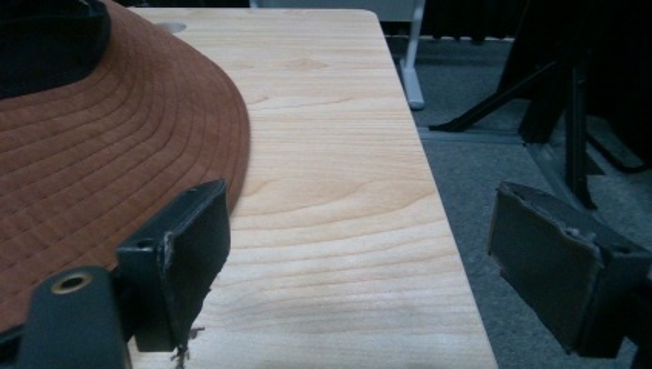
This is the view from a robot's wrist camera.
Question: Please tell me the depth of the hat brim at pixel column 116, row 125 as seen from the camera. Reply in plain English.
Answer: Maybe 6.3 in.

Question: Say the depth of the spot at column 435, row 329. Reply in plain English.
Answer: The spot at column 435, row 329 sits about 5.0 in away.

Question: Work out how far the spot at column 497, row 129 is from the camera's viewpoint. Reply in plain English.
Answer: About 51.3 in.

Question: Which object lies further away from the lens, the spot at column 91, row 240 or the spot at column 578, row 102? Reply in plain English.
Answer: The spot at column 578, row 102 lies farther out.

